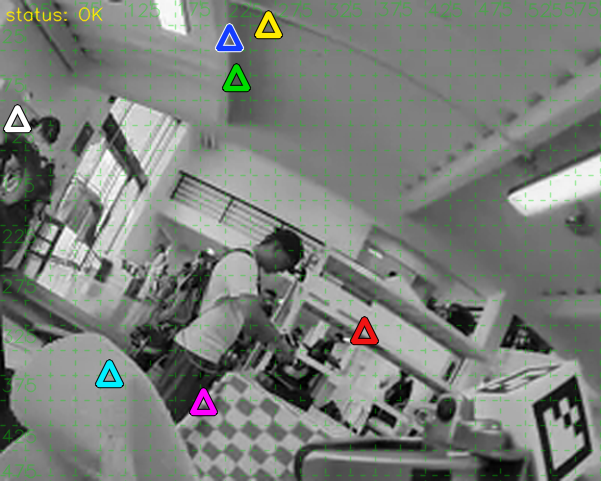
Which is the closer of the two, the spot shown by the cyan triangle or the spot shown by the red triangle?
spot shown by the cyan triangle

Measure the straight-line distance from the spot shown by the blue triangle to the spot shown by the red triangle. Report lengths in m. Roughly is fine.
2.5

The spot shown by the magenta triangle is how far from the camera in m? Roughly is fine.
1.4

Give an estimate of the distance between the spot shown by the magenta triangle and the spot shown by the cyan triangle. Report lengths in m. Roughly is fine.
1.5

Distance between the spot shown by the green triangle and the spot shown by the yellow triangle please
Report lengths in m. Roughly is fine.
0.7

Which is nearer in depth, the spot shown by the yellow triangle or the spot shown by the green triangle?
spot shown by the yellow triangle

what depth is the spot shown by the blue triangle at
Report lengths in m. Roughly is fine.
2.4

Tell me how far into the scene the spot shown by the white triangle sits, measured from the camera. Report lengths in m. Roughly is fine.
2.4

